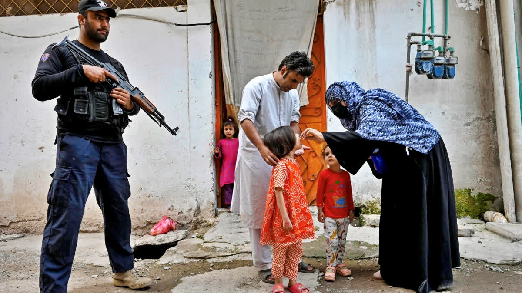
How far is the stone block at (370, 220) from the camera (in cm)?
454.3
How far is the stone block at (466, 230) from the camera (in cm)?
411.7
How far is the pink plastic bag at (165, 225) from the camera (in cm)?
483.6
